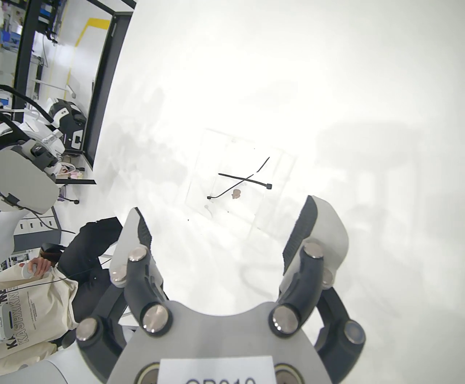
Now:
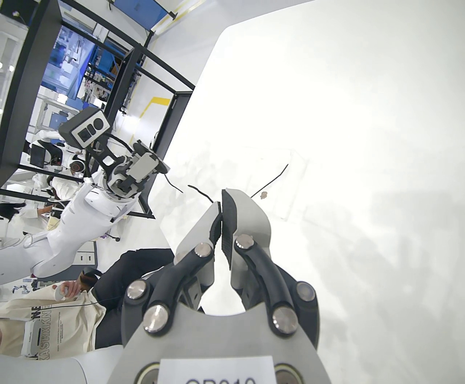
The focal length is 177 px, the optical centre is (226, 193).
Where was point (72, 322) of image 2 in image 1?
[44, 299]
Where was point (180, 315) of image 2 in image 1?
on the gripper
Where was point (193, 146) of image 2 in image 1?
[139, 107]
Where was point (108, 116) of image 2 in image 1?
[19, 58]
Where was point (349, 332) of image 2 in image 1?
hidden
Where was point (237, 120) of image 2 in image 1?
[198, 74]
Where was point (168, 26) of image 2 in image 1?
out of view
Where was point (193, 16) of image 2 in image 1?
out of view
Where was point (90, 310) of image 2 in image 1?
[61, 286]
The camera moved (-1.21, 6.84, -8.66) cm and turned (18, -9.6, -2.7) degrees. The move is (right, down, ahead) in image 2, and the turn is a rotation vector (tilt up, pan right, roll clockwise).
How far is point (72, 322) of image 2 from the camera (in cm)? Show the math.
In image 1: (44, 299)
Lens distortion: too large to triangulate
Depth by eye ~ 77.9 cm
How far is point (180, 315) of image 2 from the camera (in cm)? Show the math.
In image 1: it moves with the camera, so can't triangulate
Depth by eye ~ 6.0 cm
